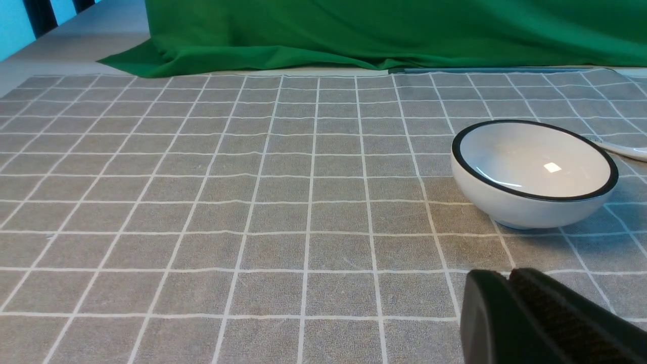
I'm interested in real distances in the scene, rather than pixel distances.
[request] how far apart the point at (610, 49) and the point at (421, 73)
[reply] Around 24.5 centimetres.
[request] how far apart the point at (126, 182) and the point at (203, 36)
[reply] Around 28.9 centimetres.
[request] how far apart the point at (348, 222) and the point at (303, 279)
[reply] Around 6.8 centimetres.
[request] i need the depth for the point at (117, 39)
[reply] Around 74.3 centimetres.
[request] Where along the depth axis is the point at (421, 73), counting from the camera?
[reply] Around 60.9 centimetres.
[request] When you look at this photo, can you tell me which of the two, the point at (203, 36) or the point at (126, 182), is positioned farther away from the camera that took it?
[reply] The point at (203, 36).
